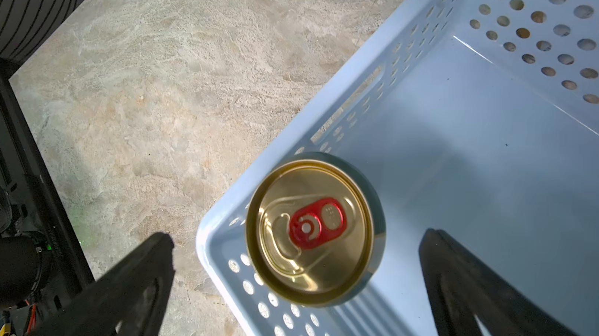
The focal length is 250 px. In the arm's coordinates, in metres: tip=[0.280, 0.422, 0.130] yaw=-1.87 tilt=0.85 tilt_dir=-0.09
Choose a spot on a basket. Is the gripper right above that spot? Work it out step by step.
Basket: pixel (481, 109)
Spot straight below the gripper: (296, 280)
Gap right in the picture ≈ 0.129 m
Gap up in the picture ≈ 0.108 m
Picture right, in the arm's axes = (cos(yaw), sin(yaw)) = (cos(-1.87), sin(-1.87)) = (-0.295, -0.956)
Picture up, in the arm's axes = (-sin(yaw), cos(yaw)) = (0.956, -0.295)
Move = gap right × picture right + gap up × picture up = 0.129 × (-0.295, -0.956) + 0.108 × (0.956, -0.295) = (0.065, -0.155) m
Goal = tip + move = (0.280, 0.422) + (0.065, -0.155) = (0.345, 0.267) m
Length of the move = √(0.065² + (-0.155)²) = 0.168 m
Lined up (within 0.02 m)? 0.168 ≥ 0.02, so no
